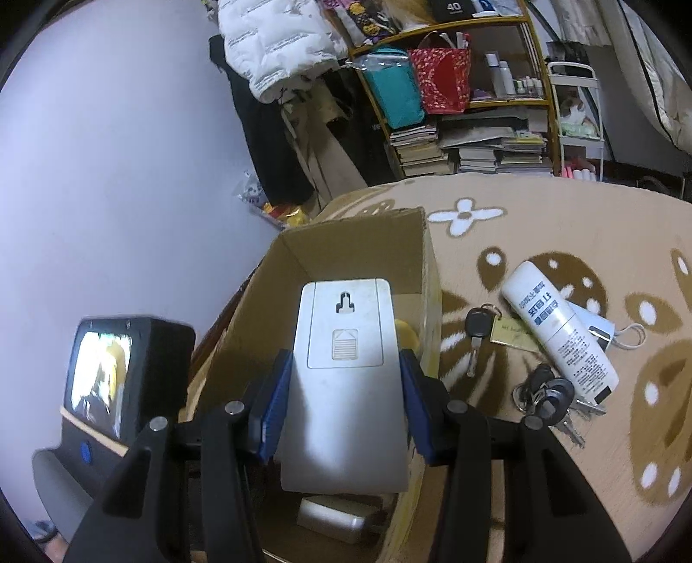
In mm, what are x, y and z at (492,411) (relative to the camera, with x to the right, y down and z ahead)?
(120, 101, 176)

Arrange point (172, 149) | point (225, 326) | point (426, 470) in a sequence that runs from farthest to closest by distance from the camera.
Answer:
point (225, 326)
point (172, 149)
point (426, 470)

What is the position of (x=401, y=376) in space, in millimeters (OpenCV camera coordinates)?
(24, 39, 110)

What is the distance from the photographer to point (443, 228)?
33.7 centimetres

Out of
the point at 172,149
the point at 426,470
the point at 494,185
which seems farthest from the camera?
the point at 172,149

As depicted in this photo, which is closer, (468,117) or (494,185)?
(494,185)

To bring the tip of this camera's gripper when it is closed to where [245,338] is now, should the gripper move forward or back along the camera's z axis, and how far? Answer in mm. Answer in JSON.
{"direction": "forward", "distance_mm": 77}

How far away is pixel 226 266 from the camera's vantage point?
112.3cm

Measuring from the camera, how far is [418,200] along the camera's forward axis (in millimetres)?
417

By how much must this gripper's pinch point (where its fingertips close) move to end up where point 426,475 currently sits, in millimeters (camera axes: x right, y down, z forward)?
(62, 112, 36)

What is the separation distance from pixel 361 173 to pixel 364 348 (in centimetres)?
107.9

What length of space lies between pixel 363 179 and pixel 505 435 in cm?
111.9

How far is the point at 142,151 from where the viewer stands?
71.4 cm

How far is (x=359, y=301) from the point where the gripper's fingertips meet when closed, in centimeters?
3.0

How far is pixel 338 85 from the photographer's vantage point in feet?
2.995

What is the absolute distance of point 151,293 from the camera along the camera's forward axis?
0.858 m

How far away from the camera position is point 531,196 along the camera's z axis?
0.309 meters

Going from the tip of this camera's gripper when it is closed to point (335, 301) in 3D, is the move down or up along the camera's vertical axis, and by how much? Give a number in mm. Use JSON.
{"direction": "up", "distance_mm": 29}

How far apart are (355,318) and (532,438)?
9.4 centimetres

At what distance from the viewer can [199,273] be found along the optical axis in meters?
1.019

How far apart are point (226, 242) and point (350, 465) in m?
1.176

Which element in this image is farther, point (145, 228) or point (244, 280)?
point (244, 280)

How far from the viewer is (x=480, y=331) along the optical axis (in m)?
0.222

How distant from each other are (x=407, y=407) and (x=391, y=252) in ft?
0.550

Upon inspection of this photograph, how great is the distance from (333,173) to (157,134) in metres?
0.782

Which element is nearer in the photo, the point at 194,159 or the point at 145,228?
the point at 145,228

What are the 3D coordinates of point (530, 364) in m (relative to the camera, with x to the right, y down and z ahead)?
(0.160, 0.067, 0.184)
